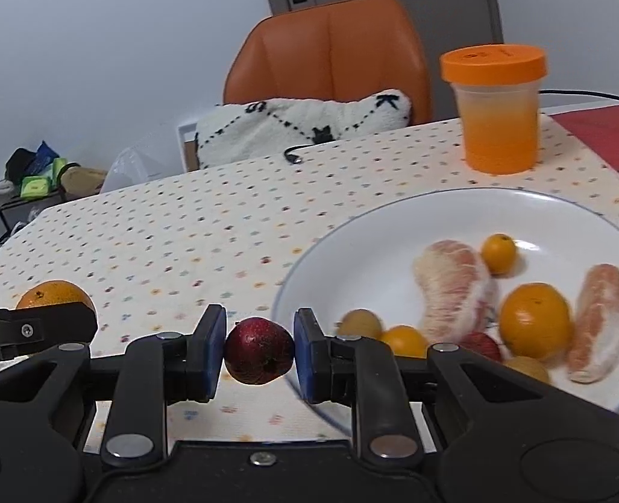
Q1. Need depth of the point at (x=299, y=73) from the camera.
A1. Approximately 94.1 cm.

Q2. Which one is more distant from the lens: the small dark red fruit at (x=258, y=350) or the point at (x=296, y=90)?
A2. Probably the point at (x=296, y=90).

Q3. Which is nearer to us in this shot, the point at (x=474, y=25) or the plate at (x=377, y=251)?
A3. The plate at (x=377, y=251) is closer to the camera.

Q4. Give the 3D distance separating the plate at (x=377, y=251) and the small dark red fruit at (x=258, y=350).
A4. 18.3 cm

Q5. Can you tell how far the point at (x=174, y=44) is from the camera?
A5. Close to 155.3 cm.

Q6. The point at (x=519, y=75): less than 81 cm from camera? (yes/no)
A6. yes

